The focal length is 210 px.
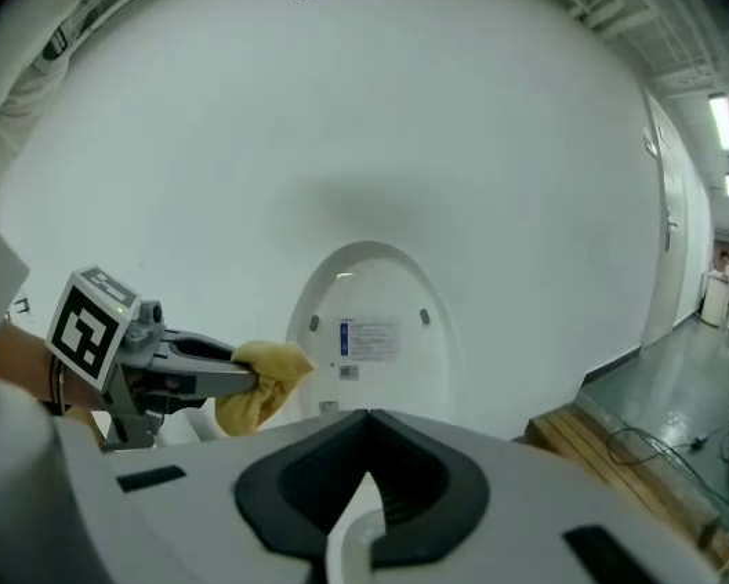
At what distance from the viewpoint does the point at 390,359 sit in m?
0.485

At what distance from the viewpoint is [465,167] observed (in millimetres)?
495

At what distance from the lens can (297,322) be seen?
456 millimetres

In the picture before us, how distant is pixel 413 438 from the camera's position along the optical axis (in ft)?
0.225

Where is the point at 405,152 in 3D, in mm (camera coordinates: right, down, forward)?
(101, -357, 479)

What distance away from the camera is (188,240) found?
471 mm

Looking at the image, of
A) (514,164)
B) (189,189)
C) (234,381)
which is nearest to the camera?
(234,381)

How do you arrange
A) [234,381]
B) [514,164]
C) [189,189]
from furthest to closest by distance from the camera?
[514,164], [189,189], [234,381]

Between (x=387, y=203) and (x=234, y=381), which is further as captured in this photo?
(x=387, y=203)

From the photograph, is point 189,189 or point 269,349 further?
point 189,189

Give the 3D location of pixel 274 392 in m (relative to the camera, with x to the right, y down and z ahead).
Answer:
(-0.102, 0.111, 0.206)

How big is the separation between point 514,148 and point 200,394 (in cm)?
87.0

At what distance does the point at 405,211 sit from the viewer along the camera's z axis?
507 millimetres

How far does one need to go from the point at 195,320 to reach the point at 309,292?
36.7cm

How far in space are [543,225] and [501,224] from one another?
0.180 m

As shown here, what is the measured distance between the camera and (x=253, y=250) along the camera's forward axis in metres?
0.490

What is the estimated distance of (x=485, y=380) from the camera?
644mm

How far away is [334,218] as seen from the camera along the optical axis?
49.7 cm

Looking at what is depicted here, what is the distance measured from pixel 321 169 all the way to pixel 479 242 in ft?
1.507

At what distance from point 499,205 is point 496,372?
1.832ft

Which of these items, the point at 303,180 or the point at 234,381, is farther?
the point at 303,180

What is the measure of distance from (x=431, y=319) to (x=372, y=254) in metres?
0.209

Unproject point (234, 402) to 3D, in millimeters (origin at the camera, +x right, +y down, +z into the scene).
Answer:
(-135, 110, 175)
